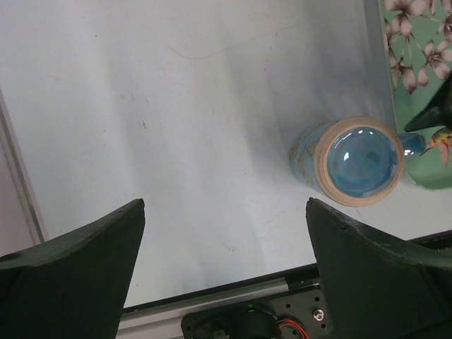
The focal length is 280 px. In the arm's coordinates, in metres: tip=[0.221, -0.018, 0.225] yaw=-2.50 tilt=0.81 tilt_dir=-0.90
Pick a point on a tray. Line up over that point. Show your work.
Tray: at (418, 25)
Spot straight below the gripper: (232, 174)
Gap right in the picture: about 0.231 m
Gap up in the picture: about 0.184 m
Picture right, in the arm's axes = (cos(yaw), sin(yaw)) = (cos(-2.50), sin(-2.50)) = (-0.801, -0.598)
Picture up, in the arm's axes = (-sin(yaw), cos(yaw)) = (0.598, -0.801)
Move = gap right * picture right + gap up * picture up = 0.231 * (-0.801, -0.598) + 0.184 * (0.598, -0.801) = (-0.075, -0.286) m
Target = tip + move = (0.221, -0.018) + (-0.075, -0.286) = (0.146, -0.304) m
Length of the move = sqrt((-0.075)^2 + (-0.286)^2) = 0.296 m
Lined up before moving (within 0.02 m)? 0.296 >= 0.02, so no
